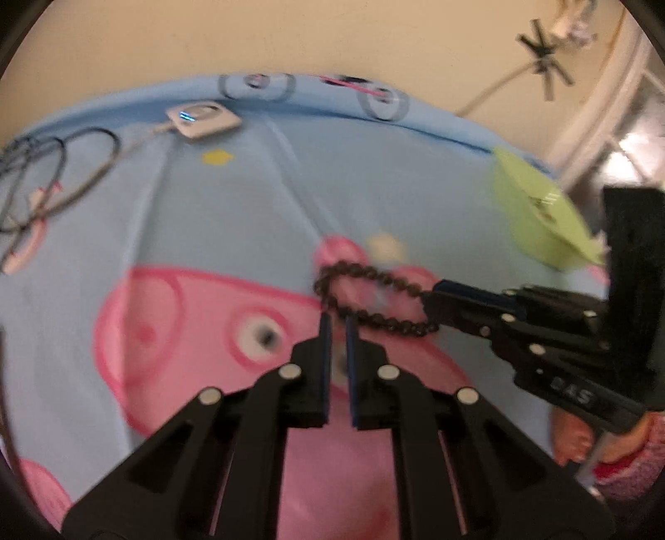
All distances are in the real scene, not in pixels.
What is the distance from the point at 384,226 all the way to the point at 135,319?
0.17m

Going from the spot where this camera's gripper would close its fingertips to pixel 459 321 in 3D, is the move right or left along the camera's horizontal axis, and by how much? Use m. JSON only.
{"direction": "right", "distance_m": 0.065}

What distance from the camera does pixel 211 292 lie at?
12.5 centimetres

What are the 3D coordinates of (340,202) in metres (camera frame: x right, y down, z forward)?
(0.004, -0.046, 0.187)

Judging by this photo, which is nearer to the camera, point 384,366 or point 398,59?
point 384,366

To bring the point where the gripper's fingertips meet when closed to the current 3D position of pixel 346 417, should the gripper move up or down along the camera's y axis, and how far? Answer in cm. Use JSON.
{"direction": "down", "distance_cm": 3.8}

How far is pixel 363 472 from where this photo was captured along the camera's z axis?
92 millimetres

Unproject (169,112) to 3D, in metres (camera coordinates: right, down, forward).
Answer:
(-0.177, -0.163, 0.199)

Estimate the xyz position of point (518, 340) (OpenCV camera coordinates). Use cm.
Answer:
(8.2, 3.4, 8.9)

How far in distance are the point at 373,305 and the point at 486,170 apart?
316 mm

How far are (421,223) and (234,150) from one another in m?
0.17

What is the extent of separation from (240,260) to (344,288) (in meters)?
0.06

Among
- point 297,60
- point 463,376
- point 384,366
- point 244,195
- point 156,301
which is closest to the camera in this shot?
point 384,366

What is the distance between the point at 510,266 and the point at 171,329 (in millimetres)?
271

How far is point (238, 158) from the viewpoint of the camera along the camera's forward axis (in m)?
0.19

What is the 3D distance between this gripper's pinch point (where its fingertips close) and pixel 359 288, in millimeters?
32

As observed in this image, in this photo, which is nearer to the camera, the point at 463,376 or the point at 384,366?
the point at 384,366

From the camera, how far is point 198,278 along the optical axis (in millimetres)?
127

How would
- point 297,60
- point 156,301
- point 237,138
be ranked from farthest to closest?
point 297,60
point 237,138
point 156,301

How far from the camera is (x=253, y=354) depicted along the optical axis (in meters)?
0.11

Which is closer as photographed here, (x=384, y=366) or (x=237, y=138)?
(x=384, y=366)

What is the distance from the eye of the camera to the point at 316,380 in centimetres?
7.7

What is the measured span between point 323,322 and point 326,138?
0.20 metres

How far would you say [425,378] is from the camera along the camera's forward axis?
0.13 meters

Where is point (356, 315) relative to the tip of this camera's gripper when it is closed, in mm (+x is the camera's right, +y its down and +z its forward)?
(12, -7, 7)

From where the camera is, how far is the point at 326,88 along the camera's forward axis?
242 millimetres

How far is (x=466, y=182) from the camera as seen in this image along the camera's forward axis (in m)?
0.27
